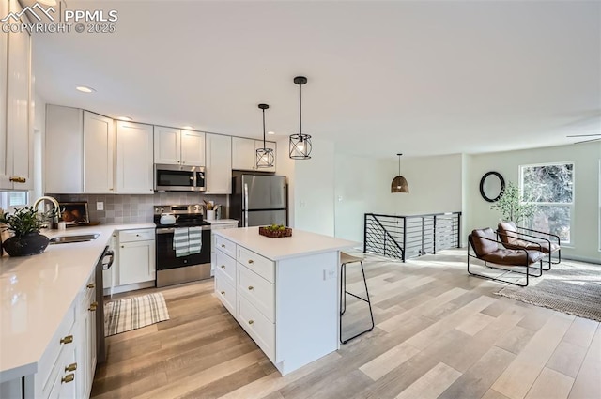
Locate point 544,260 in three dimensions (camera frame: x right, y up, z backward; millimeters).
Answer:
(4786, -1199, -5078)

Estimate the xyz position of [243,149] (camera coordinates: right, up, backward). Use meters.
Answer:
(-1.02, 0.89, -4.62)

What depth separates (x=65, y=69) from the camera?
2170 mm

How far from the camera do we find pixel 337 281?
2.26 m

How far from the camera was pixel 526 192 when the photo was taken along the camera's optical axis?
5785 mm

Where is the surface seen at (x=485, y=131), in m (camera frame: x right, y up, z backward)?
(2.96, 1.08, -4.15)

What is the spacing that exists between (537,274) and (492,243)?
31.7 inches

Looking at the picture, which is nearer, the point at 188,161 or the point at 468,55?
the point at 468,55

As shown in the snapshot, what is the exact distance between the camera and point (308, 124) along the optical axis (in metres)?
3.72

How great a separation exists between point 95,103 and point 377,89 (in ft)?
10.3

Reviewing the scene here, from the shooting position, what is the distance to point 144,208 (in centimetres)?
409

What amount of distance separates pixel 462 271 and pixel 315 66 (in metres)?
4.26

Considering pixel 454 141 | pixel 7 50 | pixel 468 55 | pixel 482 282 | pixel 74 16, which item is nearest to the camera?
pixel 7 50

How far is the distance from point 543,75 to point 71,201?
18.0ft

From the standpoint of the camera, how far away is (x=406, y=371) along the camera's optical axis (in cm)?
197

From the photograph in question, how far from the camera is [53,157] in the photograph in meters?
3.11

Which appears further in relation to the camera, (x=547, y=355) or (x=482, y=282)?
(x=482, y=282)

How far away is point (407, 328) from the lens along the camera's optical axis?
102 inches

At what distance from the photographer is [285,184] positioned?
464 cm

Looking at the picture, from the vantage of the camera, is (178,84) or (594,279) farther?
(594,279)

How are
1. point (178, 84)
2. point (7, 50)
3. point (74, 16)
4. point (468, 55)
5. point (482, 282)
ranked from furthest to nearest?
point (482, 282) > point (178, 84) > point (468, 55) > point (74, 16) > point (7, 50)

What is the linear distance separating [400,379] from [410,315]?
3.56 ft

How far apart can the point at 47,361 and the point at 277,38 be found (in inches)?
77.1
